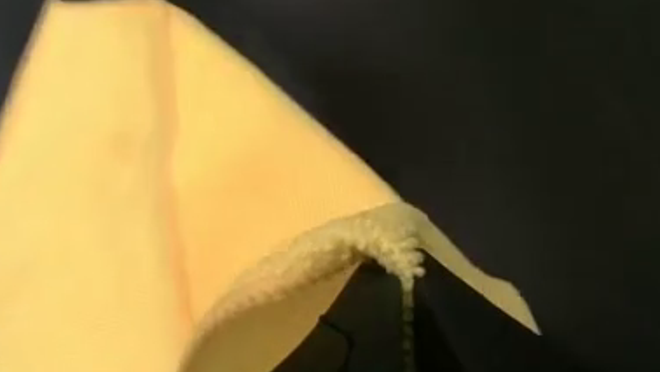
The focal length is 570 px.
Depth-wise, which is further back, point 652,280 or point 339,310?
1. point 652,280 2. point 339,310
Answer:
1. point 652,280
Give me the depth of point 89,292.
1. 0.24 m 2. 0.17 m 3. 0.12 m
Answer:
1. 0.24 m
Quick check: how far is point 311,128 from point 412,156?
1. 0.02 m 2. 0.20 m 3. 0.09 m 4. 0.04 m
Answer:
4. 0.04 m
